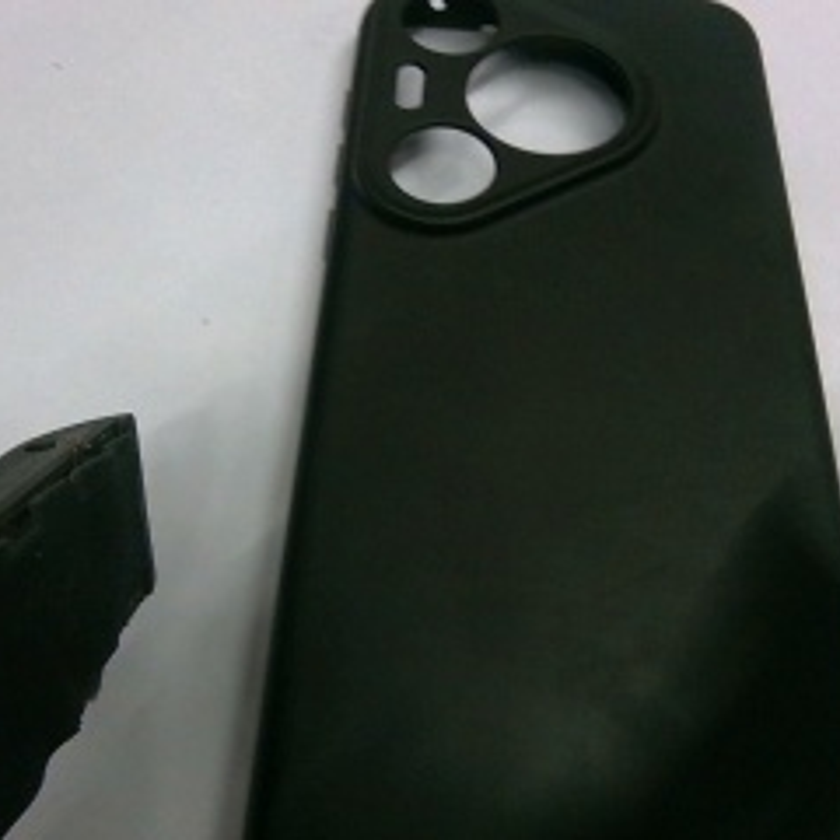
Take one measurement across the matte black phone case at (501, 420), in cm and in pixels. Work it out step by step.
Real size ≈ 7.5 cm
Edge pixels: (306, 420), (824, 420)
Apparent size = 824 − 306 = 518 px
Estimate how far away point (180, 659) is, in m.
0.104
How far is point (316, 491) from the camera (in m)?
0.104
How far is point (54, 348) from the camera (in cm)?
12.4
